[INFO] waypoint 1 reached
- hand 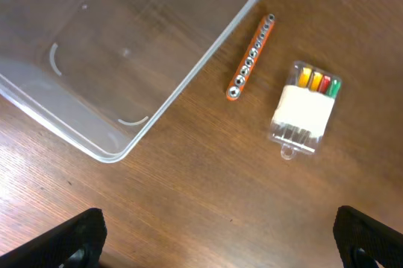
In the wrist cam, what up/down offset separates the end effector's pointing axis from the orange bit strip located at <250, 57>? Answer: up: 2.4 centimeters
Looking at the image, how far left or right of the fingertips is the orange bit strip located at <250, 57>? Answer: right: 3.7 centimeters
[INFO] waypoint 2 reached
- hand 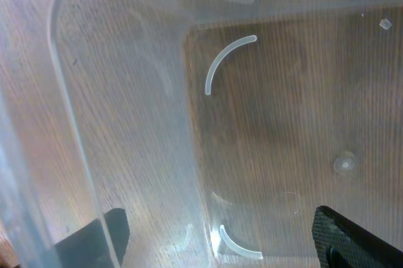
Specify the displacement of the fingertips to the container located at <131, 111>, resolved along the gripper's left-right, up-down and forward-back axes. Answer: left: 5.3 centimeters, then up: 2.1 centimeters, then forward: 6.3 centimeters
